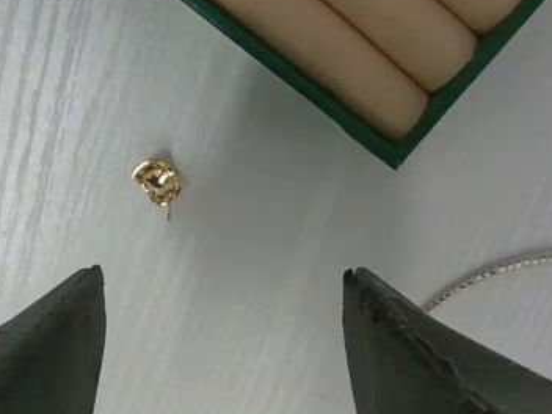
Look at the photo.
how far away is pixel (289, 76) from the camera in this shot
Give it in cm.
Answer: Somewhere near 15.2 cm.
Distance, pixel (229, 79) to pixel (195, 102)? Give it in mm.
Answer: The distance is about 11 mm.
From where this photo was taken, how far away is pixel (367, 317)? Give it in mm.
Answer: Close to 122 mm.
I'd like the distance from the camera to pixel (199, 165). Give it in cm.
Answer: About 17.9 cm from the camera.
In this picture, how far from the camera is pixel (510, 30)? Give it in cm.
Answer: Roughly 14.9 cm.
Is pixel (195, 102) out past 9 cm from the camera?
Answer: yes
